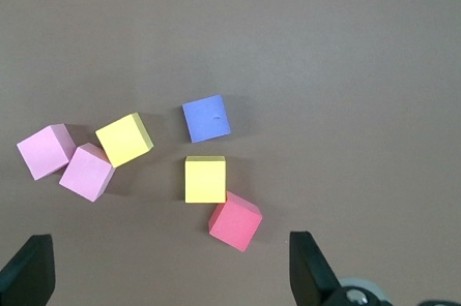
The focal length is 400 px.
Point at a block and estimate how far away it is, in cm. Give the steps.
Location: (88, 173)
Endpoints: (71, 161), (108, 181)
Size in pixels = √((108 - 71)² + (181 - 161)²) = 42 px
Real size ≈ 6.4 cm
Depth = focal length · real size / size in pixels = 400 · 6.4 / 42 = 61.0 cm
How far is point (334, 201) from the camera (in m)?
0.647
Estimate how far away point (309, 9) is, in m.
0.649
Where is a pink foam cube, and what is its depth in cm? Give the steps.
Location: (49, 149)
Endpoints: (25, 161), (70, 139)
Size in pixels = √((70 - 25)² + (161 - 139)²) = 50 px
Real size ≈ 7.3 cm
Depth = focal length · real size / size in pixels = 400 · 7.3 / 50 = 58.4 cm
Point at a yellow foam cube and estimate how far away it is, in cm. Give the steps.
Location: (125, 140)
Endpoints: (105, 149), (145, 129)
Size in pixels = √((145 - 105)² + (149 - 129)²) = 45 px
Real size ≈ 6.6 cm
Depth = focal length · real size / size in pixels = 400 · 6.6 / 45 = 58.7 cm
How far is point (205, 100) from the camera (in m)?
0.598
